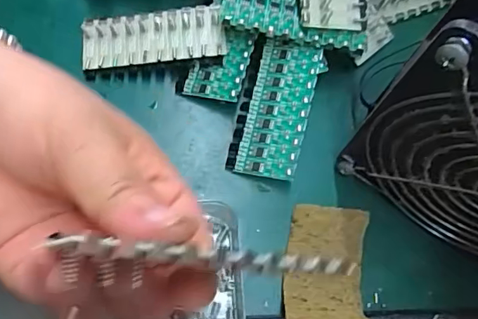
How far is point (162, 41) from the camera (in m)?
0.267
